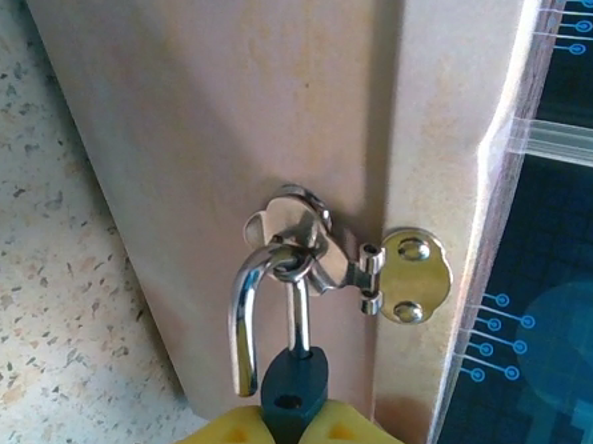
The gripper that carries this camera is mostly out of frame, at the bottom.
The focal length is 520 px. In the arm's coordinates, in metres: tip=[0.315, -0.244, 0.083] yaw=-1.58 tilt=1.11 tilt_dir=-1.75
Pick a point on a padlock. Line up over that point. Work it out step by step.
Padlock: at (295, 384)
Where the gripper would land: (17, 313)
Gap right in the image ≈ 0.003 m
Gap up in the image ≈ 0.011 m (as if seen from straight overhead; perspective puts the point's pixel below the landing spot)
Image right, in the arm's axes = (cos(yaw), sin(yaw)) = (cos(-1.58), sin(-1.58)) = (-0.009, -1.000)
Image up, in the arm's axes = (-sin(yaw), cos(yaw)) = (1.000, -0.009)
Move = gap right × image right + gap up × image up = 0.003 × (-0.009, -1.000) + 0.011 × (1.000, -0.009) = (0.011, -0.003) m
New position = tip + move = (0.315, -0.244) + (0.011, -0.003) = (0.326, -0.247) m
Distance to move = √(0.011² + (-0.003)²) = 0.011 m
Lined up already (within 0.02 m)? 0.011 < 0.02, so yes
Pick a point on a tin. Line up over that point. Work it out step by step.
Tin: at (253, 88)
Where the gripper would land: (17, 313)
Gap right in the image ≈ 0.015 m
Gap up in the image ≈ 0.056 m
Image right, in the arm's axes = (cos(yaw), sin(yaw)) = (cos(-1.58), sin(-1.58)) = (-0.009, -1.000)
Image up, in the arm's axes = (-sin(yaw), cos(yaw)) = (1.000, -0.009)
Move = gap right × image right + gap up × image up = 0.015 × (-0.009, -1.000) + 0.056 × (1.000, -0.009) = (0.056, -0.016) m
New position = tip + move = (0.315, -0.244) + (0.056, -0.016) = (0.371, -0.260) m
Distance to move = √(0.056² + (-0.016)²) = 0.058 m
Lined up already (within 0.02 m)? 0.058 ≥ 0.02, so no
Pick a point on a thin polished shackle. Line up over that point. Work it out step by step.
Thin polished shackle: at (245, 315)
Where the gripper would land: (17, 313)
Gap right in the image ≈ 0.006 m
Gap up in the image ≈ 0.019 m
Image right, in the arm's axes = (cos(yaw), sin(yaw)) = (cos(-1.58), sin(-1.58)) = (-0.009, -1.000)
Image up, in the arm's axes = (-sin(yaw), cos(yaw)) = (1.000, -0.009)
Move = gap right × image right + gap up × image up = 0.006 × (-0.009, -1.000) + 0.019 × (1.000, -0.009) = (0.019, -0.006) m
New position = tip + move = (0.315, -0.244) + (0.019, -0.006) = (0.334, -0.250) m
Distance to move = √(0.019² + (-0.006)²) = 0.01992 m
Lined up already (within 0.02 m)? 0.01992 < 0.02, so yes
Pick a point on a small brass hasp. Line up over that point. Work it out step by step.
Small brass hasp: at (411, 275)
Where the gripper would land: (17, 313)
Gap right in the image ≈ 0.018 m
Gap up in the image ≈ 0.029 m
Image right, in the arm's axes = (cos(yaw), sin(yaw)) = (cos(-1.58), sin(-1.58)) = (-0.009, -1.000)
Image up, in the arm's axes = (-sin(yaw), cos(yaw)) = (1.000, -0.009)
Move = gap right × image right + gap up × image up = 0.018 × (-0.009, -1.000) + 0.029 × (1.000, -0.009) = (0.029, -0.018) m
New position = tip + move = (0.315, -0.244) + (0.029, -0.018) = (0.344, -0.262) m
Distance to move = √(0.029² + (-0.018)²) = 0.034 m
Lined up already (within 0.02 m)? 0.034 ≥ 0.02, so no
